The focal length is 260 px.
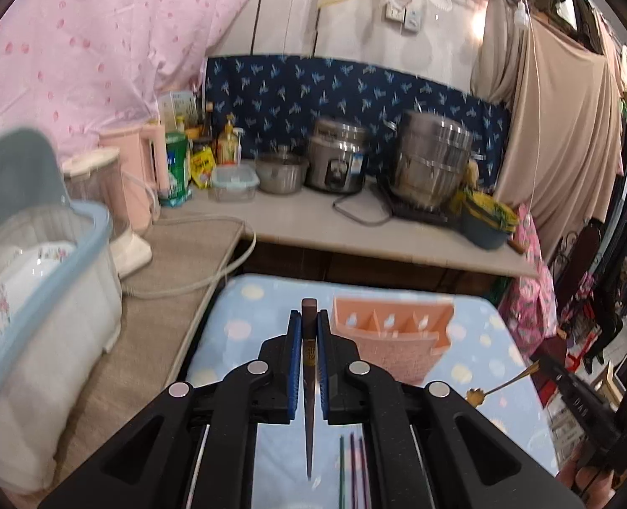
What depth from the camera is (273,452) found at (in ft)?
0.88

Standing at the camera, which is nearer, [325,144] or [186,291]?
[186,291]

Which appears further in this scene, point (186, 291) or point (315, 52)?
point (315, 52)

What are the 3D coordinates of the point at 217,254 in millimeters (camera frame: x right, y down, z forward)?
(-196, 0, 500)

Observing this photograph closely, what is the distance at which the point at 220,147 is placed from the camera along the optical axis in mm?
886

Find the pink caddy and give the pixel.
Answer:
(391, 333)

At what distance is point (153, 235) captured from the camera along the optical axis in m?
0.51

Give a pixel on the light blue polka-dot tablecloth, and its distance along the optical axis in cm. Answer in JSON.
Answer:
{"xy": [241, 313], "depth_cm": 46.9}

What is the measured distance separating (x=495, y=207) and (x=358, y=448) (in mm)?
837

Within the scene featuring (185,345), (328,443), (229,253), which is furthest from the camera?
(229,253)

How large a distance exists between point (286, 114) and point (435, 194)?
70.6cm

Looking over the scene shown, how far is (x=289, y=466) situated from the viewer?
25.4 cm

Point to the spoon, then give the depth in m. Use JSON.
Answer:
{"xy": [476, 394], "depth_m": 0.355}

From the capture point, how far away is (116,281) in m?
0.27

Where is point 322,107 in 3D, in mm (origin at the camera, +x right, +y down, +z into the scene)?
(43, -628, 973)

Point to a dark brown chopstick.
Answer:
(309, 398)

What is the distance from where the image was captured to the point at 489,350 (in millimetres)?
445

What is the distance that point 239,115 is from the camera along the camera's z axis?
3.350 ft

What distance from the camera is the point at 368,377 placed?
7.1cm

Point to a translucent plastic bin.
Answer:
(47,313)

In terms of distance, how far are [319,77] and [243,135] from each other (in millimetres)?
447

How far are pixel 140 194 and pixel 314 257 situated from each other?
54.1 cm
